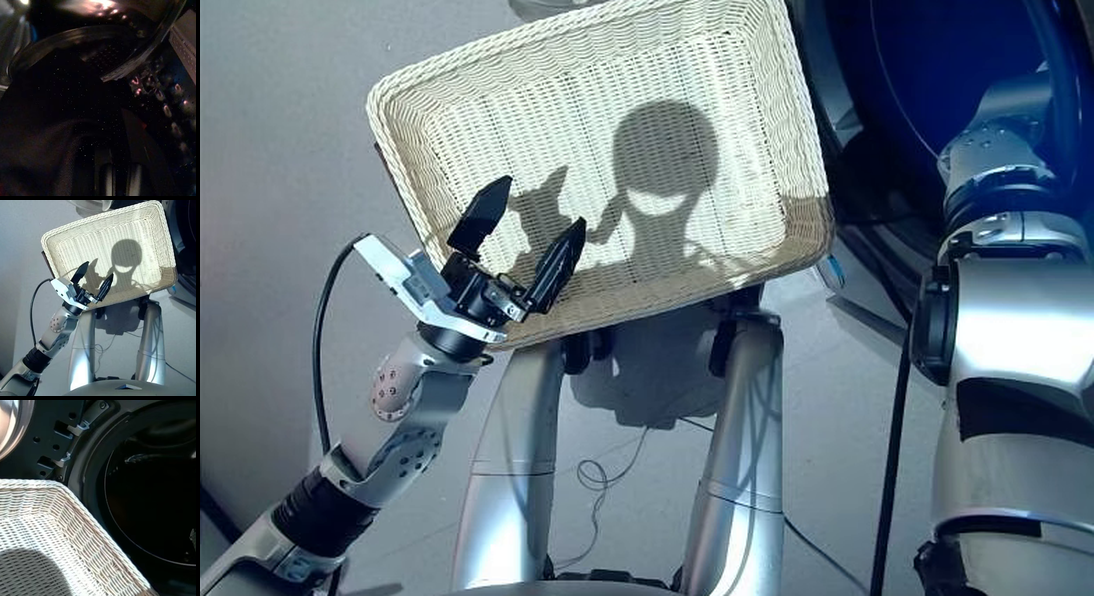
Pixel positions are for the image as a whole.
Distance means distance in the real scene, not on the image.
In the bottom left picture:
Q1. For the log: distance between the spot at (183, 414) and the spot at (31, 493)? Answer in a sentence.
A1. The spot at (183, 414) and the spot at (31, 493) sit about 25.5 centimetres from each other.

Q2. For the log: distance between the spot at (86, 511) and the spot at (1, 486)? Answer in a sentence.
A2. The spot at (86, 511) and the spot at (1, 486) sit about 16.5 centimetres from each other.

Q3. For the log: distance between the spot at (182, 580) and the spot at (120, 422)? Answer in a sentence.
A3. The spot at (182, 580) and the spot at (120, 422) sit about 31.0 centimetres from each other.

